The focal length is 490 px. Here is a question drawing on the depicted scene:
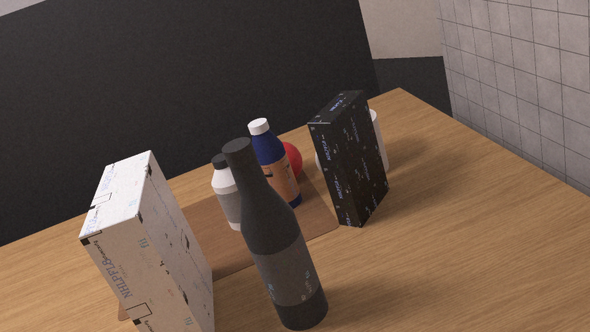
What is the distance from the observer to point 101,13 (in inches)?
39.82

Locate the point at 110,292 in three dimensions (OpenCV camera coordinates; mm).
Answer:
(-278, 191, 732)

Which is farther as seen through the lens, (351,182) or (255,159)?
(351,182)

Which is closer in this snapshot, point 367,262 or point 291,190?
point 367,262

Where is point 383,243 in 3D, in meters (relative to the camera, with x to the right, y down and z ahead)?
(0.117, 0.102, 0.640)

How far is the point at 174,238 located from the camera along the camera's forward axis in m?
0.568

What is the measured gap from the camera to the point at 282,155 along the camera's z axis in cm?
74.0

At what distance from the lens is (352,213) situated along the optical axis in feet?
2.213

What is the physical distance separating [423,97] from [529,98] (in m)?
1.802

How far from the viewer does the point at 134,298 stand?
50.5cm

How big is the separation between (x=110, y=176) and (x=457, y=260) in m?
0.422

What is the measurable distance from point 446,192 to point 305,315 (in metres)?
0.285

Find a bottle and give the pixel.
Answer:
(274, 162)

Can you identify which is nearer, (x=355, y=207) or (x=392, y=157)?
(x=355, y=207)

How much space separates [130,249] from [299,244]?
0.171 m

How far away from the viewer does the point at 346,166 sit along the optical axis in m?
0.640

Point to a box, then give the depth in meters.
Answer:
[349, 157], 0.645 meters

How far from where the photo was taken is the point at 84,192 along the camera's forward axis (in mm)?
1154

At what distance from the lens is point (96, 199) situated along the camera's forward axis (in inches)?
20.68
